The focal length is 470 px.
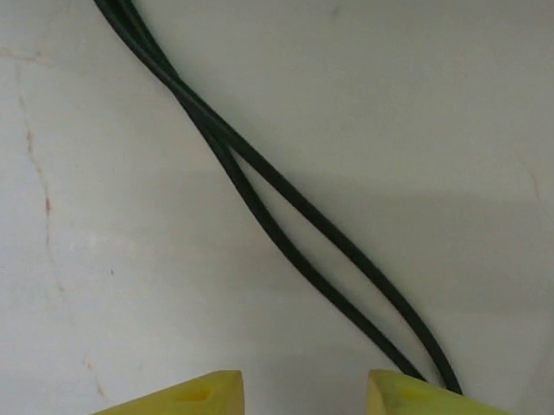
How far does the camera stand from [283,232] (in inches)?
4.23

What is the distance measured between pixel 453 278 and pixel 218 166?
0.195ft

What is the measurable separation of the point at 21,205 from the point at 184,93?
5.3 cm

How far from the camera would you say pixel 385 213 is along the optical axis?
102 millimetres

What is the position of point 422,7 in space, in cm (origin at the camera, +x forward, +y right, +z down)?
(8.7, 2.7, -3.8)

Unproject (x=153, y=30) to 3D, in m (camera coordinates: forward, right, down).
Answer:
(0.097, -0.025, -0.036)

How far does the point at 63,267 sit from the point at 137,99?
1.96 inches

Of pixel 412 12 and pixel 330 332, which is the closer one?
pixel 412 12

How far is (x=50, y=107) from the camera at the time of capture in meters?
0.107

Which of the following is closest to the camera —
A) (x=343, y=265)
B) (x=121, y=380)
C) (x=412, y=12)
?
(x=412, y=12)

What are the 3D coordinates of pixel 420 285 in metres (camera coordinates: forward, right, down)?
(0.107, 0.034, 0.018)

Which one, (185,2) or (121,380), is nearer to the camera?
(185,2)

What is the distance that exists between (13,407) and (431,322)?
0.417 ft

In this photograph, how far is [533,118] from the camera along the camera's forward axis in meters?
0.090

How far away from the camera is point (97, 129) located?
0.350 ft

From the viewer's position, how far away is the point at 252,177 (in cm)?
10.4

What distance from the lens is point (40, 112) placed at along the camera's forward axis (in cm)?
10.8

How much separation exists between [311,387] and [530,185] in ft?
0.242

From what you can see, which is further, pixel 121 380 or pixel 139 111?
pixel 121 380

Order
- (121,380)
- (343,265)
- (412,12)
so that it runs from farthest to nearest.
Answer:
(121,380)
(343,265)
(412,12)

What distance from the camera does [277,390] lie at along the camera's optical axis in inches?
4.89

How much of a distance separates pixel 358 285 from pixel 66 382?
91 mm

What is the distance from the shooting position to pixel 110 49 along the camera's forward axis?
100 millimetres
